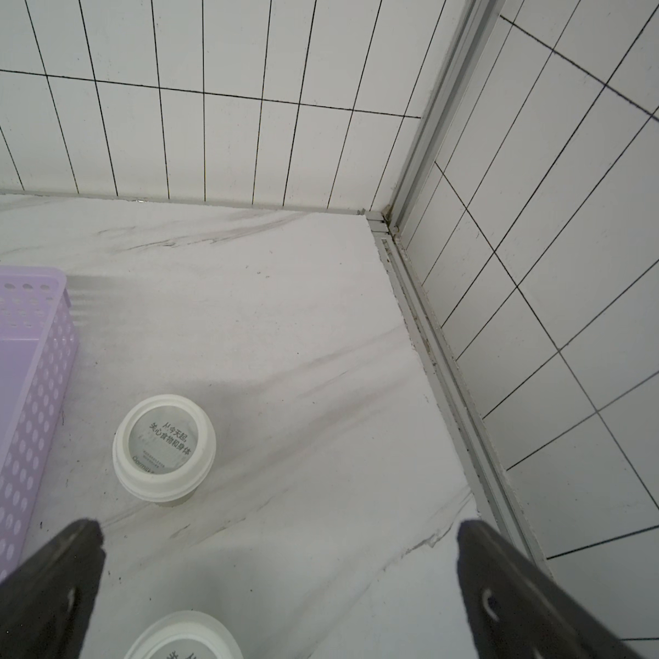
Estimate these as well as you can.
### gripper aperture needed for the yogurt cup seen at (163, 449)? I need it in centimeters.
7.0

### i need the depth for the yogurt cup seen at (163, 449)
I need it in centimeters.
26.9

